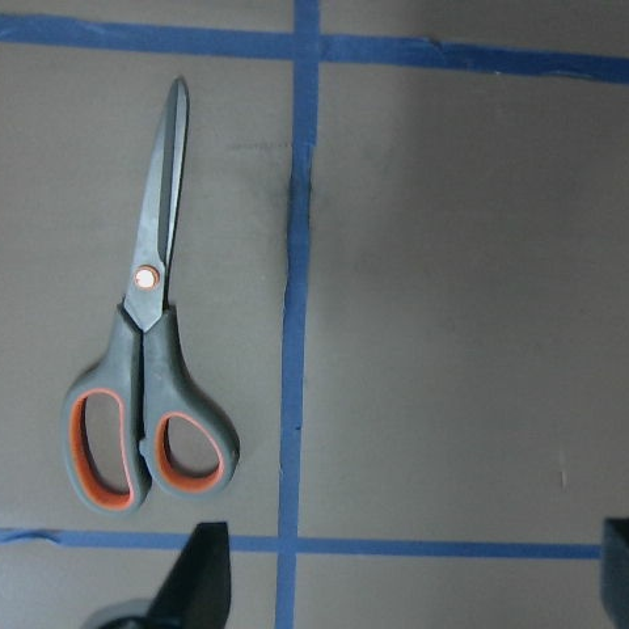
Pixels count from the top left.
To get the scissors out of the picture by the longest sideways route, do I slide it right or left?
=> right
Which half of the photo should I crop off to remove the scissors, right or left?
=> left
